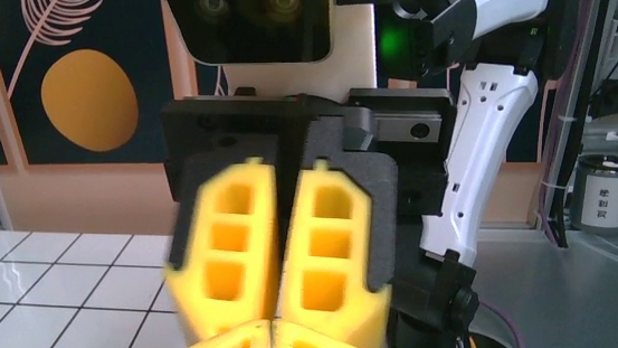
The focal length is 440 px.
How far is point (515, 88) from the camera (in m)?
0.412
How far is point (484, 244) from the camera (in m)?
0.700
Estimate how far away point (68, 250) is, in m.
0.752
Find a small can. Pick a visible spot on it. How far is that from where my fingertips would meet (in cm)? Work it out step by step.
Where the fingertips would meet: at (268, 343), depth ≈ 9.4 cm
Small can: at (595, 213), depth ≈ 66.4 cm
Ahead = object depth - fingertip depth = 66.4 - 9.4 = 57.0 cm
Right of the fingertips ≈ 50.5 cm
Down from the fingertips ≈ 1.2 cm
Total distance = √(ahead² + right² + down²) = √(57.0² + 50.5² + 1.2²) = 76.2 cm
